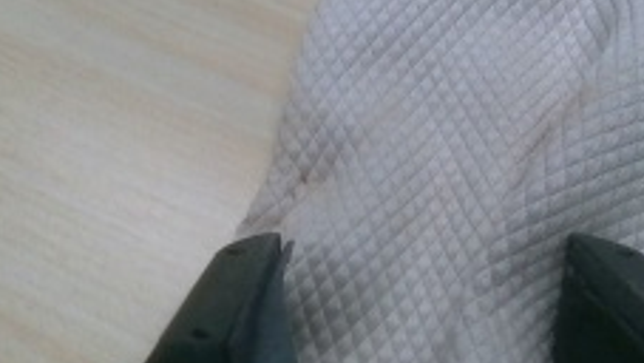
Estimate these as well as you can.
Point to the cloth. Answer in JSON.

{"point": [560, 168]}

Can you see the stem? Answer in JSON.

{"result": false}

